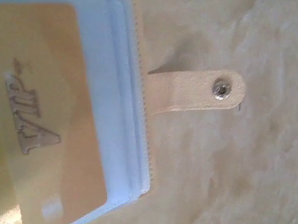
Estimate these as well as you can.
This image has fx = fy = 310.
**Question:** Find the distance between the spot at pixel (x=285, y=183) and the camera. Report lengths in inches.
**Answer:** about 12.3 in

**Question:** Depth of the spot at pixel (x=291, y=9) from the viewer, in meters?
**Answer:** about 0.290 m

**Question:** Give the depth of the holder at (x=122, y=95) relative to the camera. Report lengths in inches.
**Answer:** about 5.7 in

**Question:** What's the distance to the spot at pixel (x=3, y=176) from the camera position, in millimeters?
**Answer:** about 111 mm

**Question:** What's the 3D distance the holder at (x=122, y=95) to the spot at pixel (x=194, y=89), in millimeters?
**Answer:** about 47 mm

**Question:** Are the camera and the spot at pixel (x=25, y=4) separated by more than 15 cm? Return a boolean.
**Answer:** false

